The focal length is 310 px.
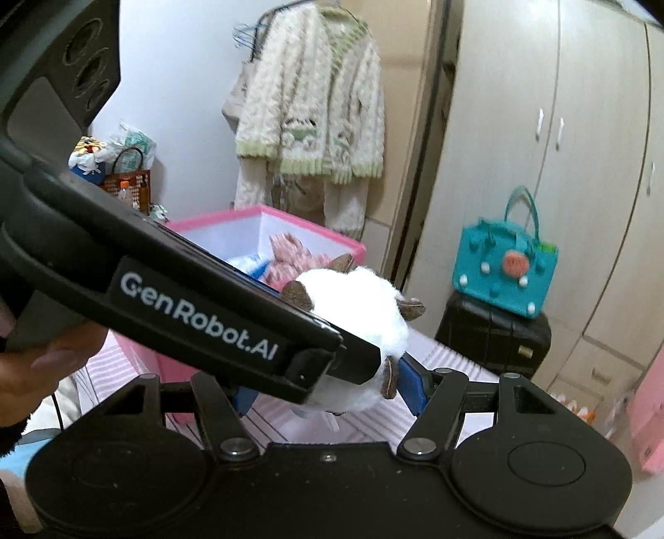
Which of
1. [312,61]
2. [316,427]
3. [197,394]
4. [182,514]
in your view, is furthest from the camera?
[312,61]

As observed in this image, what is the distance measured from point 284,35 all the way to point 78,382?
1.03 meters

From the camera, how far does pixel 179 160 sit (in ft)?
4.17

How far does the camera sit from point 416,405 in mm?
104

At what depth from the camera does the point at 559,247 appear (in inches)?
30.89

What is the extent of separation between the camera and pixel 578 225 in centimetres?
72.2

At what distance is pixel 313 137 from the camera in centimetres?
93.7

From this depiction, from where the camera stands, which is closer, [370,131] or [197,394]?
[197,394]

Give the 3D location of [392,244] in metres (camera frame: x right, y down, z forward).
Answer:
(0.284, -0.192, 1.322)

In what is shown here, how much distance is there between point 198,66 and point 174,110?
24.3 cm

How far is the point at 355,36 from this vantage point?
2.773 ft

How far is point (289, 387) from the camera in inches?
3.12

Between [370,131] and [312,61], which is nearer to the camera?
[312,61]

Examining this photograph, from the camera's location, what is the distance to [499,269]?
0.78 metres

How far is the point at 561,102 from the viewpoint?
24.42 inches

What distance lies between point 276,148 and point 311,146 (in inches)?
5.19

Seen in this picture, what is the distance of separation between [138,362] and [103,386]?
0.217 ft

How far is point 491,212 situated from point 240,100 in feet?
3.87

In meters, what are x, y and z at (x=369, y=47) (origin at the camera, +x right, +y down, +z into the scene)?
(0.161, -0.900, 0.894)

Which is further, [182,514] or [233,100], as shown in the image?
[233,100]

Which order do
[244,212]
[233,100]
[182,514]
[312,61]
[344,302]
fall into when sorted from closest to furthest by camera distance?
[182,514], [344,302], [244,212], [312,61], [233,100]

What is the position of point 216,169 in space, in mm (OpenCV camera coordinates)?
(-563, -608, 1433)

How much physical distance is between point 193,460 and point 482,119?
43.27 inches
